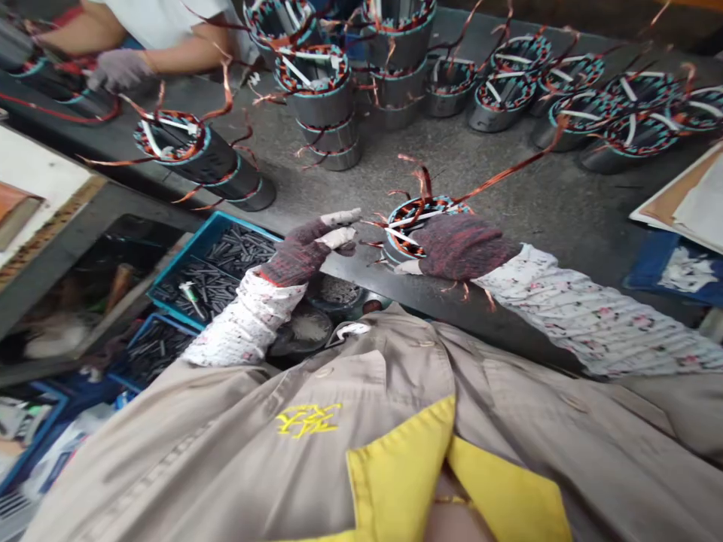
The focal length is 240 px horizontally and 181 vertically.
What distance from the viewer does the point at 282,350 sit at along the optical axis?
40.67 inches

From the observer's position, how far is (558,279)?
0.759 feet

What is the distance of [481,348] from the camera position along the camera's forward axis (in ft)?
0.92

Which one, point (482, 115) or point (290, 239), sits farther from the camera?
point (482, 115)

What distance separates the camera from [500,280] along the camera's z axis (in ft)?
0.80

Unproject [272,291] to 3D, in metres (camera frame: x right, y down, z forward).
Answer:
(-0.107, 0.032, 0.280)

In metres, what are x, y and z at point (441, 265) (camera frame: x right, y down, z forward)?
(0.091, -0.008, 0.270)

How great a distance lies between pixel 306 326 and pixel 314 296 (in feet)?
0.65

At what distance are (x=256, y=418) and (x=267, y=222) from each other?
0.53 meters

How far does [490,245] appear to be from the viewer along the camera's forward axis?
25.2cm

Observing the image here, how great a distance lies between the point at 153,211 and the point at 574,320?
2.024ft

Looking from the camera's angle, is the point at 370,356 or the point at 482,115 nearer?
the point at 370,356

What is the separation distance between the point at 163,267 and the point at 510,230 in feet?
2.49

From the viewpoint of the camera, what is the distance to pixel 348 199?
574 millimetres

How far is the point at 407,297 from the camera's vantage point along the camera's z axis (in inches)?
20.83

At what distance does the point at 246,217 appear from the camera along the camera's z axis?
1.933 ft

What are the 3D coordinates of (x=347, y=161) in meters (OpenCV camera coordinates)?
(-0.034, -0.338, 0.551)

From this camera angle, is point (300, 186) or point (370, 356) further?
point (300, 186)

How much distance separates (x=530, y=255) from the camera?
0.775ft

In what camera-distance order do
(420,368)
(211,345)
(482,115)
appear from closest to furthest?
(420,368) < (211,345) < (482,115)

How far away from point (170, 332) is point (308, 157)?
640mm

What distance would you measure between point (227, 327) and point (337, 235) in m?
0.20

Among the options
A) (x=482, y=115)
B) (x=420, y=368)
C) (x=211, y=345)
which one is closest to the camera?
(x=420, y=368)
